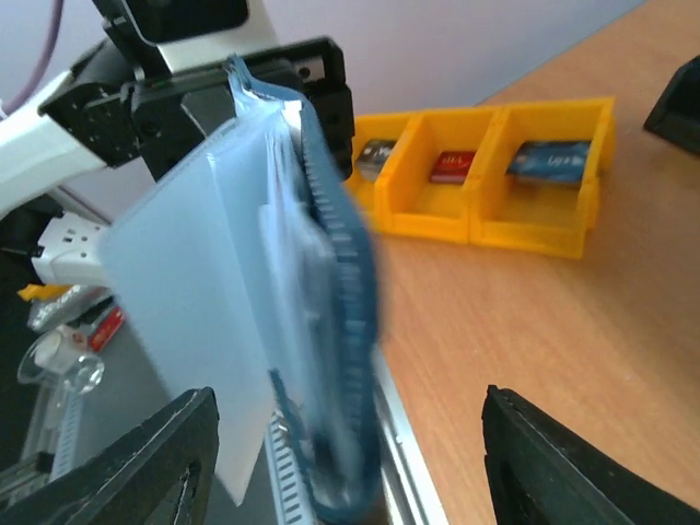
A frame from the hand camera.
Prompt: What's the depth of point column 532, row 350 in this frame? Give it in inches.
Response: About 16.9 in from the camera.

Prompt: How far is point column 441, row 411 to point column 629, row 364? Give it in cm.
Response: roughly 17.7 cm

